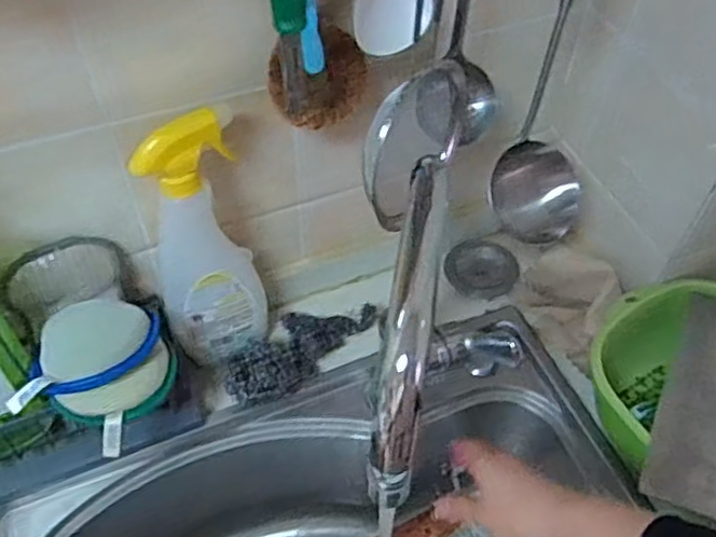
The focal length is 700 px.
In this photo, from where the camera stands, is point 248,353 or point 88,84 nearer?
point 88,84

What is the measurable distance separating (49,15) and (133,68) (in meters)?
0.07

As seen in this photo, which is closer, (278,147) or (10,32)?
(10,32)

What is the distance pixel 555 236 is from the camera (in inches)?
25.35

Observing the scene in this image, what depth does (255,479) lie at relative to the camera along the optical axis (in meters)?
0.80

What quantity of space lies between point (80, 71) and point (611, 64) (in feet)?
1.51

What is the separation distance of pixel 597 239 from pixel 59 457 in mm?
577

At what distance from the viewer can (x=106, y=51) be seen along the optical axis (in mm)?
494

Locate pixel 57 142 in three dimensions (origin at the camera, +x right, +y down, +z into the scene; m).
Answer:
(-0.231, -0.096, 0.541)

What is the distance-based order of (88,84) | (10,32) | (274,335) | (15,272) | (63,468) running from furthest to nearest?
(274,335) > (63,468) > (15,272) > (88,84) > (10,32)

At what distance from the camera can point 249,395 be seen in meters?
0.66

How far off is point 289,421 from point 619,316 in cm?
33.7

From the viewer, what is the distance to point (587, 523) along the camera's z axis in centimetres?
44.0

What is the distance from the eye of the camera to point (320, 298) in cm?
77.6

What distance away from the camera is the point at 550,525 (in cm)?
45.1

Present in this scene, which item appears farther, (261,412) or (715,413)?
(261,412)

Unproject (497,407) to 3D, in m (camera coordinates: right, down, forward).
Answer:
(0.153, 0.152, 0.765)

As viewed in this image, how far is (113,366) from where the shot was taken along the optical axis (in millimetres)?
571

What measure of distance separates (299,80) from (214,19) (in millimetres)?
77

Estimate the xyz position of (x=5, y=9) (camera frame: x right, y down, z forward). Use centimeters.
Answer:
(-22.3, -16.4, 44.6)

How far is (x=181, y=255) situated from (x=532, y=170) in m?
0.33

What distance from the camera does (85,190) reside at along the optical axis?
0.58 m

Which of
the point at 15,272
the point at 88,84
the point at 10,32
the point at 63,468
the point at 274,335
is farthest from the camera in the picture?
the point at 274,335
